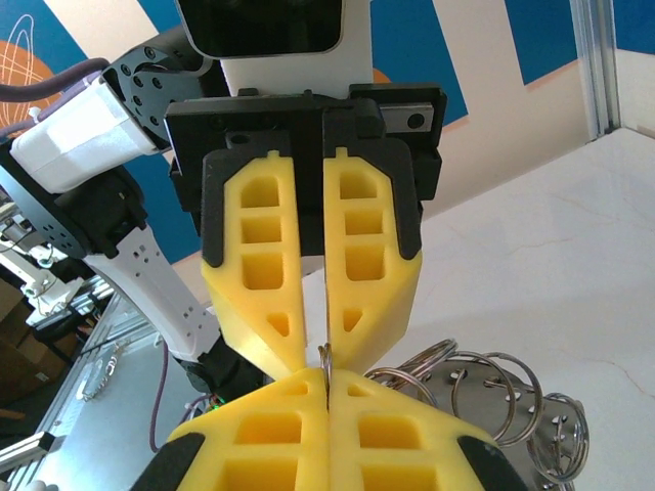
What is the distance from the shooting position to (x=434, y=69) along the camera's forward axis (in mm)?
700

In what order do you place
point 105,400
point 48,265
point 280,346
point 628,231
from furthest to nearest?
point 48,265 → point 105,400 → point 628,231 → point 280,346

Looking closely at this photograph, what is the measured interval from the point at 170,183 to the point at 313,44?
724 mm

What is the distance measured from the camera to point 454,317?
57.1 cm

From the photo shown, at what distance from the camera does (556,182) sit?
27.11 inches

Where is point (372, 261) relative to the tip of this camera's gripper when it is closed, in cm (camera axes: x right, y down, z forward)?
(1.1, -2.9, 1.4)

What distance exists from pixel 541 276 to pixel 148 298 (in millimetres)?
515

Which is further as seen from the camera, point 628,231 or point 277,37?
point 628,231

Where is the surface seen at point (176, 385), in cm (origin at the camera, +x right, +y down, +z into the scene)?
(-27.9, 26.2, 75.0)

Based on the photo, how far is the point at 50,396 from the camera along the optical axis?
8.343 ft

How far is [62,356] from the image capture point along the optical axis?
5.596 feet

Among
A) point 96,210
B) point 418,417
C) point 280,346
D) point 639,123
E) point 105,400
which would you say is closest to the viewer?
point 418,417

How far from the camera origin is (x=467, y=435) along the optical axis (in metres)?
0.064

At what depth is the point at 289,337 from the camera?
9.6cm

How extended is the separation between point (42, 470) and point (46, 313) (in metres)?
0.678

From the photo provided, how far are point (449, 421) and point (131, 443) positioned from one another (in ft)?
2.533

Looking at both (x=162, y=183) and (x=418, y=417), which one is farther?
(x=162, y=183)

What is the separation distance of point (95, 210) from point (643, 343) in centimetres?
58.7

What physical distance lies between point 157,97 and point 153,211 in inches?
24.36

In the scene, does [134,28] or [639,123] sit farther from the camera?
[639,123]

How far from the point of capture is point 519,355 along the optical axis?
0.481 meters

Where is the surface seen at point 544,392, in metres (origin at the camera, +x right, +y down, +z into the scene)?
(0.241, 0.161, 0.438)

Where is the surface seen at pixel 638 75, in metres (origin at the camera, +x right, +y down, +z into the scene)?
(0.514, -0.280, 0.655)

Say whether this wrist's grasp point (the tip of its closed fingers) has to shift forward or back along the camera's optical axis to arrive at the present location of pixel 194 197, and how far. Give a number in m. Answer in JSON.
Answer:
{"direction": "forward", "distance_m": 0.059}

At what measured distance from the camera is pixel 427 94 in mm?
142

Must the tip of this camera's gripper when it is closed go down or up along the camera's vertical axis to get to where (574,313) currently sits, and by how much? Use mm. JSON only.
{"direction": "down", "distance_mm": 50}

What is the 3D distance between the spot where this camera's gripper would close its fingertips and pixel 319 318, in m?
0.614
